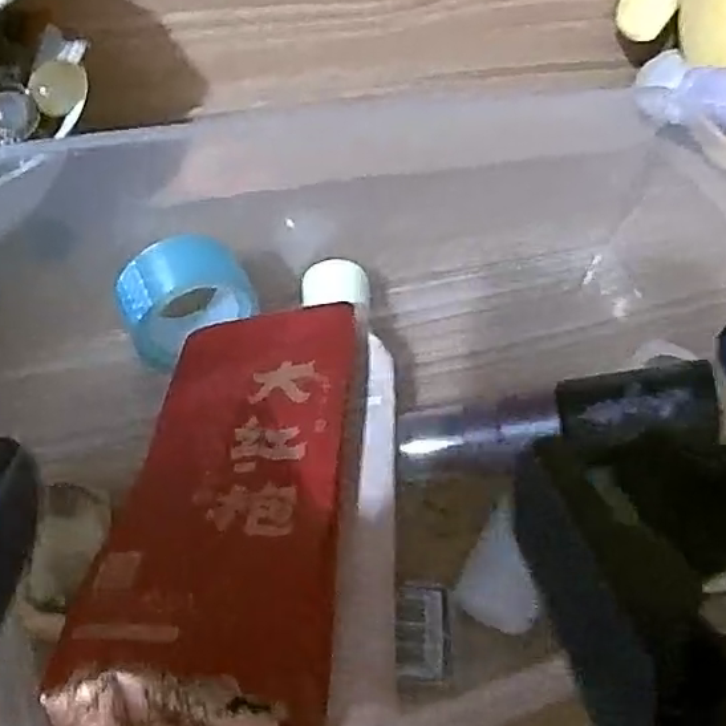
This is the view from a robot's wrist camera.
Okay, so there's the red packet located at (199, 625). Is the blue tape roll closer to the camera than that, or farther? farther
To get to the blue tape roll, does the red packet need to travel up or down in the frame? up
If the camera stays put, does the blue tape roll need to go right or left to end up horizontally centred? right
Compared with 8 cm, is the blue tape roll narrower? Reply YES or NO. YES
